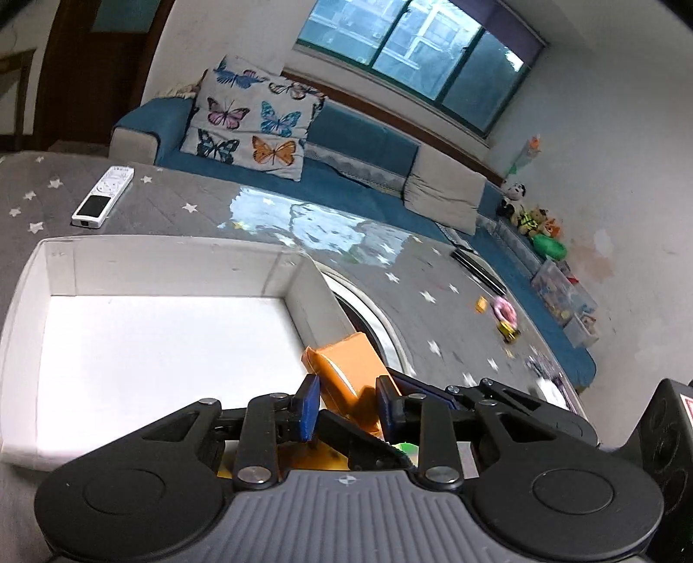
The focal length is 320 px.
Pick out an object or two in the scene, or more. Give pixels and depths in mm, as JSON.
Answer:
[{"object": "round induction hob", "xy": [377, 329], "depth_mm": 422}, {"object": "butterfly pillow", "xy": [254, 116], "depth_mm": 1299}, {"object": "white remote", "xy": [104, 198], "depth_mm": 326}, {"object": "white box", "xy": [173, 269], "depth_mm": 276}, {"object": "orange carton", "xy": [347, 372], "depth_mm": 169}]

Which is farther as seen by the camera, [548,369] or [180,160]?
[180,160]

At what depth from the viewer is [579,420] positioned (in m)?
0.152

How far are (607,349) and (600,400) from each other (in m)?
0.335

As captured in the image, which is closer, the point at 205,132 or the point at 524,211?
the point at 205,132

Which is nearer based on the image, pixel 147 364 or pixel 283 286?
pixel 147 364

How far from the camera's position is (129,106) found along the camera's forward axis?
1.318 meters

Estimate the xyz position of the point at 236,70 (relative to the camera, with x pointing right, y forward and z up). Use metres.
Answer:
(-0.551, 1.210, 1.156)

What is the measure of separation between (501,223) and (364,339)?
2472mm

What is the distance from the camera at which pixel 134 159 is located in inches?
35.38

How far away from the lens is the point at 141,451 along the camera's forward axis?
0.058 meters

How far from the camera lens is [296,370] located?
309mm

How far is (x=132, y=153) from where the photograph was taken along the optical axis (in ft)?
2.888

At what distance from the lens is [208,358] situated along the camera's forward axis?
0.269m

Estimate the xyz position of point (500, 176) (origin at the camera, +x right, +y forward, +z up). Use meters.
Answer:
(1.371, 2.518, 1.158)

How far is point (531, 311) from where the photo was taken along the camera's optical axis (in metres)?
1.597

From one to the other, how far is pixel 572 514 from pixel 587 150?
8.931 feet

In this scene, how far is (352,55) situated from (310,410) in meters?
2.721
